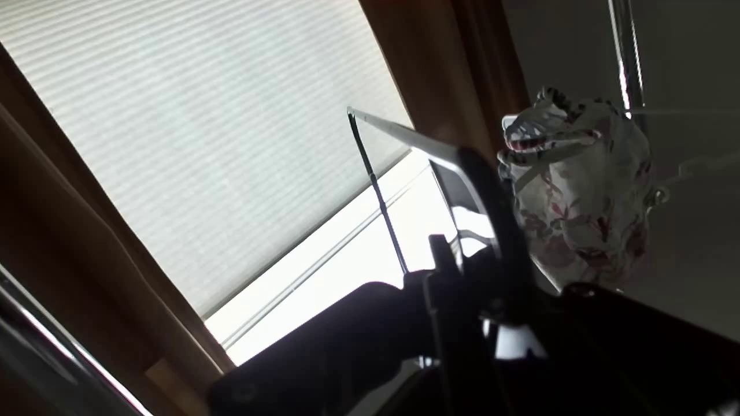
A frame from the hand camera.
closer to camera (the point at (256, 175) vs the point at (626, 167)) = The point at (626, 167).
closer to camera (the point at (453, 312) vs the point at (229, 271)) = The point at (453, 312).
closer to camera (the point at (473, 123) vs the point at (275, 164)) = The point at (275, 164).
